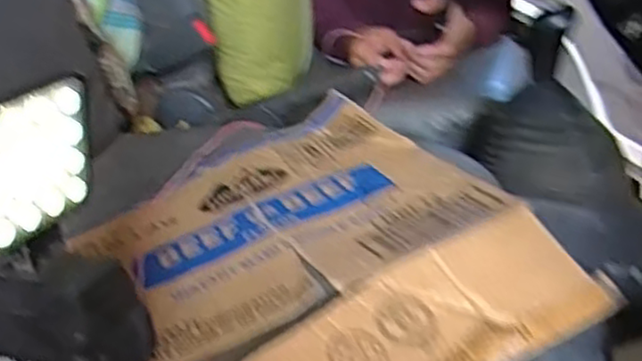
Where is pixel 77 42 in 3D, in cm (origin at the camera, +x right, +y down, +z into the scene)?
(-31.0, -17.5, 87.2)

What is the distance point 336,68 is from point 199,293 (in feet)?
2.224

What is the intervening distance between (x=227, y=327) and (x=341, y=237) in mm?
137

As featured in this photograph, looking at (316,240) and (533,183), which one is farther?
(533,183)

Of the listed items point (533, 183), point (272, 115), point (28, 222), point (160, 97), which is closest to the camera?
point (28, 222)

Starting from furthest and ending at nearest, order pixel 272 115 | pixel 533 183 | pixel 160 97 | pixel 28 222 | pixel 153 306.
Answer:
pixel 160 97
pixel 272 115
pixel 533 183
pixel 153 306
pixel 28 222

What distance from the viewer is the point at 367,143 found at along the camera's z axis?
77.7 cm

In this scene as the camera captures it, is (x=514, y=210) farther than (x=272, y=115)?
No

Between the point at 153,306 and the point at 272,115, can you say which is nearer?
the point at 153,306

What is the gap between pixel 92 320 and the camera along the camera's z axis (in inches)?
18.88

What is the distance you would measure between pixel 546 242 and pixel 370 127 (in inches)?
9.84

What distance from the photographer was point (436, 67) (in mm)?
1016

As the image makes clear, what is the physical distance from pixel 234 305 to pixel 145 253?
13.6cm

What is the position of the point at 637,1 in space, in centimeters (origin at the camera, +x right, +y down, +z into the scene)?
(42.4, -24.1, 95.7)

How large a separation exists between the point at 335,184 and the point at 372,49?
0.417 metres

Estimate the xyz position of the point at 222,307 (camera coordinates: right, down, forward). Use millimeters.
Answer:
(-82, 106, 581)

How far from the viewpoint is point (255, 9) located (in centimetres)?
102.6

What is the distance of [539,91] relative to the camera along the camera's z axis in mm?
809

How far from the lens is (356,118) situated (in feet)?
2.525

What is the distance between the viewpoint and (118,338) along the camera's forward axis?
1.646ft

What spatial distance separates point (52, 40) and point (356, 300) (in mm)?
539

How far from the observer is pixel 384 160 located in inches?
29.53

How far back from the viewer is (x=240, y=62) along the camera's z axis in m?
1.055
